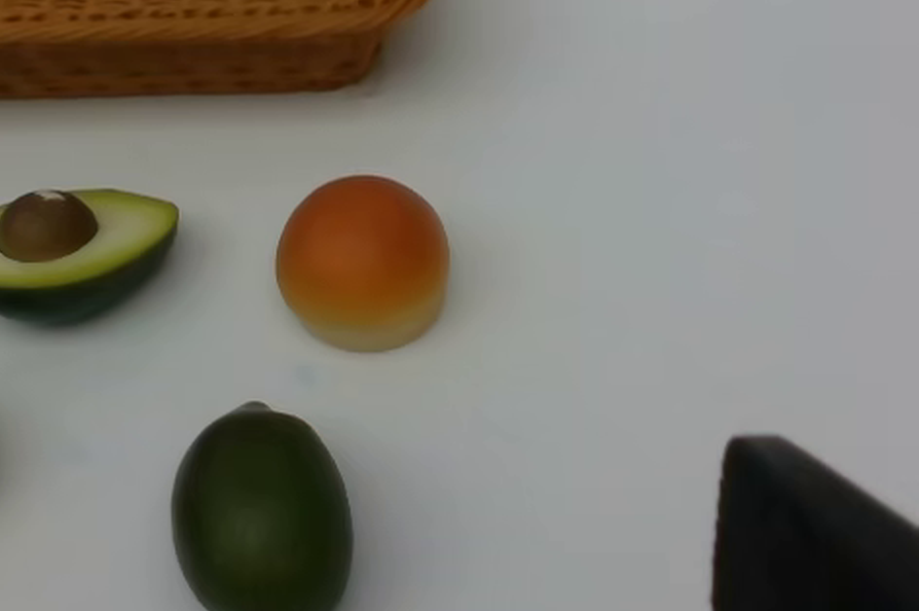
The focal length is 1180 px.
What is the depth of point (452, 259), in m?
0.49
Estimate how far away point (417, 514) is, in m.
0.41
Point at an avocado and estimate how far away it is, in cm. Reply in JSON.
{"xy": [259, 503], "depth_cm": 35.4}
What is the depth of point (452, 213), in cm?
50.5
